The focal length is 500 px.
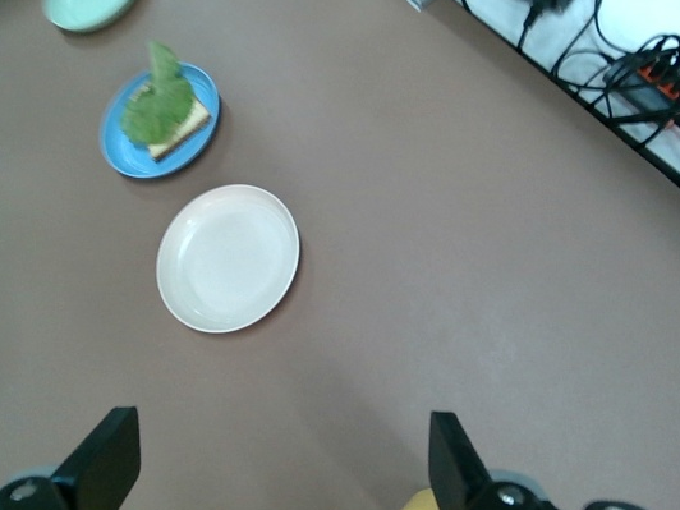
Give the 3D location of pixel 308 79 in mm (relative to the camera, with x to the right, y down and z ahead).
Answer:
(-46, -256, 714)

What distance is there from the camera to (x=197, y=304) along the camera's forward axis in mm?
632

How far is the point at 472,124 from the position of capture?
62.9 centimetres

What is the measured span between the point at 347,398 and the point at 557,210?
0.319 metres

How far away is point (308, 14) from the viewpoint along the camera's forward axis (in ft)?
2.474

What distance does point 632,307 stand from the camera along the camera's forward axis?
0.518 m

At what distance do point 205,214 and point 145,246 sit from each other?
0.104 metres

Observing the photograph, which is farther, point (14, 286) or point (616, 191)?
point (14, 286)

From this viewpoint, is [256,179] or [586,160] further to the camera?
[256,179]

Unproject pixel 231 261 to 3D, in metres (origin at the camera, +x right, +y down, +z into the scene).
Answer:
(-0.142, 0.008, 0.645)

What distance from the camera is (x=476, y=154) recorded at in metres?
0.614

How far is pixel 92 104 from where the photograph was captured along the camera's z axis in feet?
2.658

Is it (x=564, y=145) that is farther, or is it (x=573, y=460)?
(x=564, y=145)

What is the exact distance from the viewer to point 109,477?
0.126 meters

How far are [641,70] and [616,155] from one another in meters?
0.099

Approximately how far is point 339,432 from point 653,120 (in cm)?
49.6

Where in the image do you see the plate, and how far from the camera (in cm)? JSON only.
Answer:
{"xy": [127, 155], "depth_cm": 73.6}

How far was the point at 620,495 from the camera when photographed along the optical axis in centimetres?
47.1
